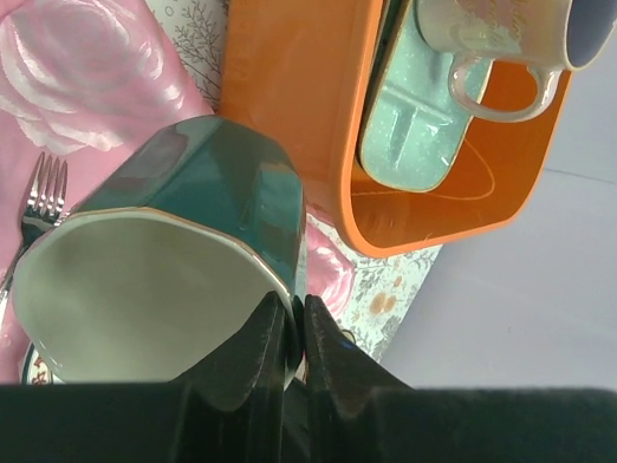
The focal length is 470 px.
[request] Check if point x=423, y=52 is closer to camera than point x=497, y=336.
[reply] Yep.
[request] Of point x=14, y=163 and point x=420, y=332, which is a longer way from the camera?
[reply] Point x=420, y=332.
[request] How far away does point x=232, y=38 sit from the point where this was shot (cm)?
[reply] ~35.1 centimetres.
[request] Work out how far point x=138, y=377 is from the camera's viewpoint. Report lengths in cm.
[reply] ~16.1 centimetres.
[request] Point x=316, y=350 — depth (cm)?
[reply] ~9.7 centimetres.
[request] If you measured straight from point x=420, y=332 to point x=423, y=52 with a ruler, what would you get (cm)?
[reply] ~56.0 centimetres.
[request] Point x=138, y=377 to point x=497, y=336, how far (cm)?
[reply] ~72.1 centimetres.
